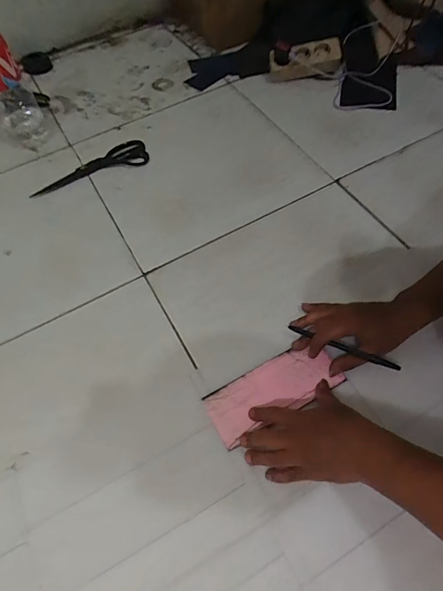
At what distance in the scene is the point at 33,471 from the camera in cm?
48.7

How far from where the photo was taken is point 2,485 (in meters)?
0.48

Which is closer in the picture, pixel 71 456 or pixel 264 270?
pixel 71 456

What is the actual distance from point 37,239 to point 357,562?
667 millimetres

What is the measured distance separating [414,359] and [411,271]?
14.9cm

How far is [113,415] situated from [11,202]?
479mm

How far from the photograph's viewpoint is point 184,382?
1.754 ft

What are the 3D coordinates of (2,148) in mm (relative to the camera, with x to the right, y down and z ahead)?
(-483, -324, 840)

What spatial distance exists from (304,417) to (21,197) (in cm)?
65.0

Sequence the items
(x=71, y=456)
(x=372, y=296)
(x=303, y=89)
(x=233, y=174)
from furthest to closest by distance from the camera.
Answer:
(x=303, y=89) > (x=233, y=174) > (x=372, y=296) > (x=71, y=456)

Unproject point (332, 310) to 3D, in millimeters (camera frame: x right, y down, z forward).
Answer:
(159, 22, 545)

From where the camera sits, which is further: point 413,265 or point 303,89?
point 303,89

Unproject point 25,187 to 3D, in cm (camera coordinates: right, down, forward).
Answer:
(-38.5, -21.2, 74.8)

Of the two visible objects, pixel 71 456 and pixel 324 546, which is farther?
pixel 71 456

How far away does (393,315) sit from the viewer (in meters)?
0.49

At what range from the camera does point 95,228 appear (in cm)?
67.9

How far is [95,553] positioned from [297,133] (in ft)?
2.56

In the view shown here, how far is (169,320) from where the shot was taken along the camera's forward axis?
587mm

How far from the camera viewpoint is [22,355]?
565 millimetres

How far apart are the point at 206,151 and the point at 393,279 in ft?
1.44

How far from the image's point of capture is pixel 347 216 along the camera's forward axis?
674mm

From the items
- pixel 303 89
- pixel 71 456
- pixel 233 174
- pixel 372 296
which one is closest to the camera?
pixel 71 456

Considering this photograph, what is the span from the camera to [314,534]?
16.98 inches
